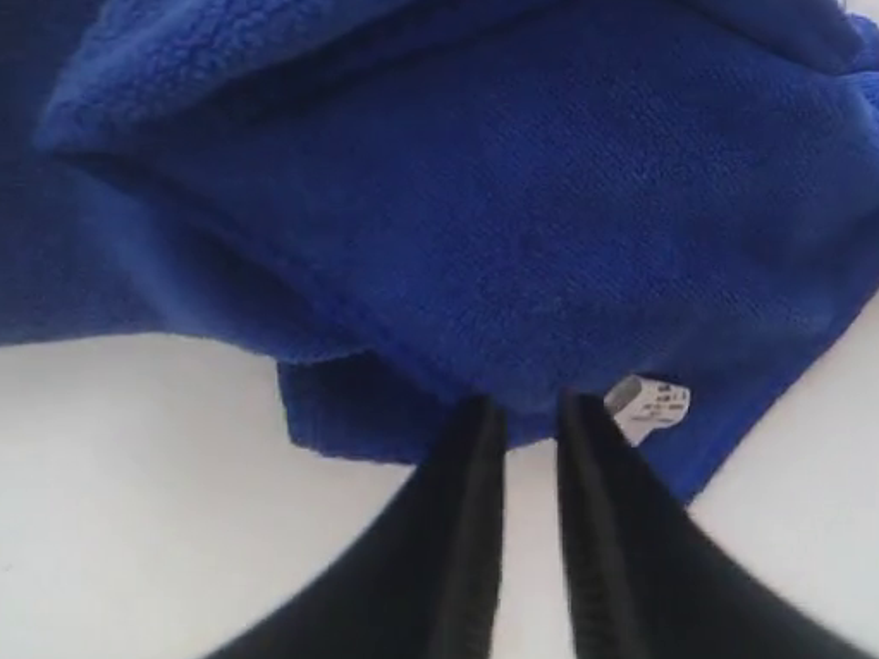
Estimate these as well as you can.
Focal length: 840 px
the white tag seen at (651, 406) sideways correction (mm; use signs: + is left) ... -30
forward end effector travel left to the white tag seen at (651, 406) (mm) ... 72
